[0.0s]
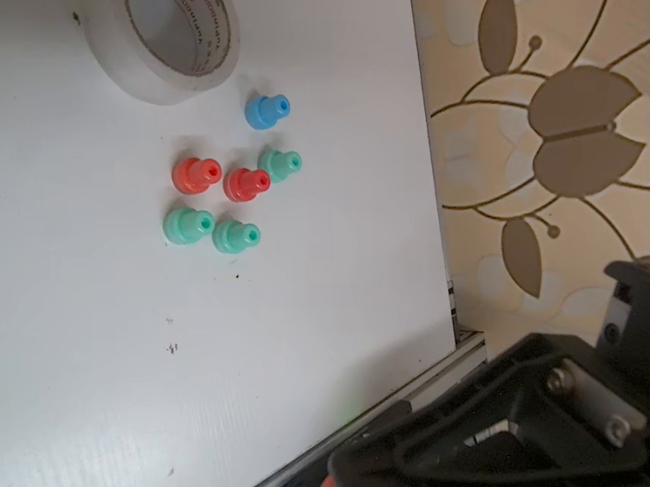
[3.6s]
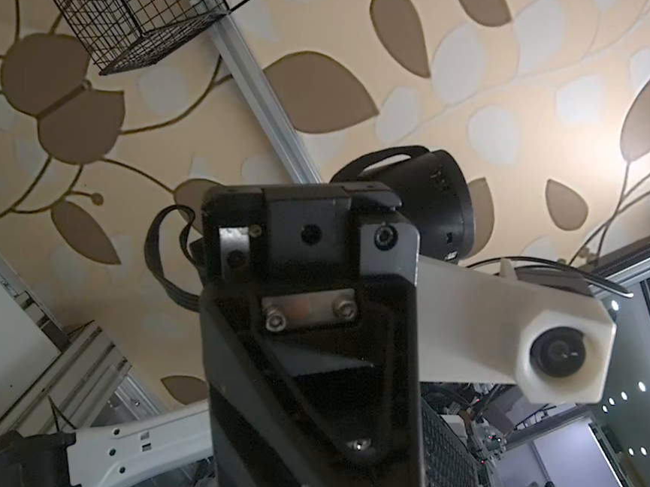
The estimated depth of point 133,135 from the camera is 71 centimeters.
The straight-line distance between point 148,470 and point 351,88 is 46 centimeters.
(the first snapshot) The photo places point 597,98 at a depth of 60 centimeters.
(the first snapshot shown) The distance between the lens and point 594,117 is 60 centimeters.
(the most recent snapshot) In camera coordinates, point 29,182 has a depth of 74 centimeters.
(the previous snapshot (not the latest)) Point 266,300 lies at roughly 47 centimeters from the camera.
